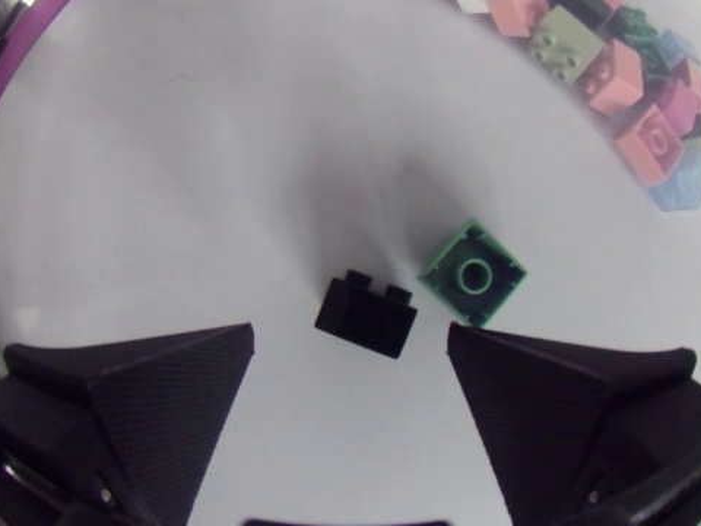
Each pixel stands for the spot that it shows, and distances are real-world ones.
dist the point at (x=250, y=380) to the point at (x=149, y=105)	171 mm
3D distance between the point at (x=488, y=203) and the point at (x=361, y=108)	75 mm
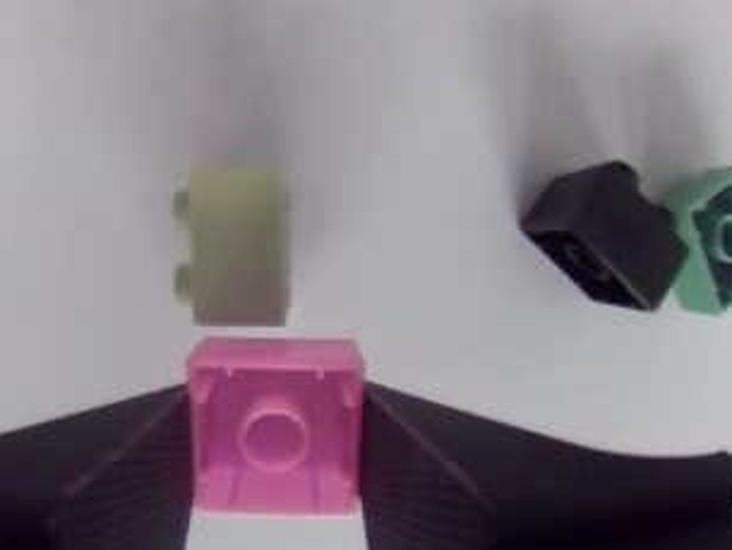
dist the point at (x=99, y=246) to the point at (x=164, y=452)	77 mm
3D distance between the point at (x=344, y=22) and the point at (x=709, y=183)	112 mm
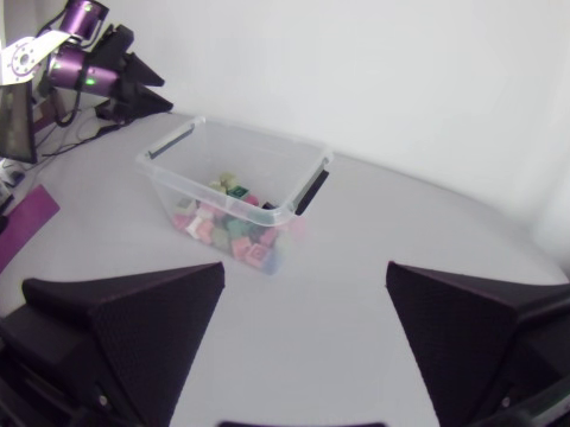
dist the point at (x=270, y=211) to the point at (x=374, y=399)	293 mm
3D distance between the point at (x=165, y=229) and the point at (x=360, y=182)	458 mm
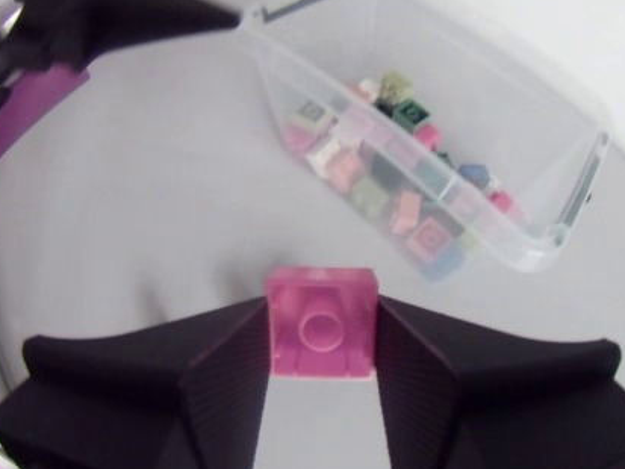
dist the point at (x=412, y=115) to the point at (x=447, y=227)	190 mm
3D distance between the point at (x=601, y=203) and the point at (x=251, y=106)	501 mm
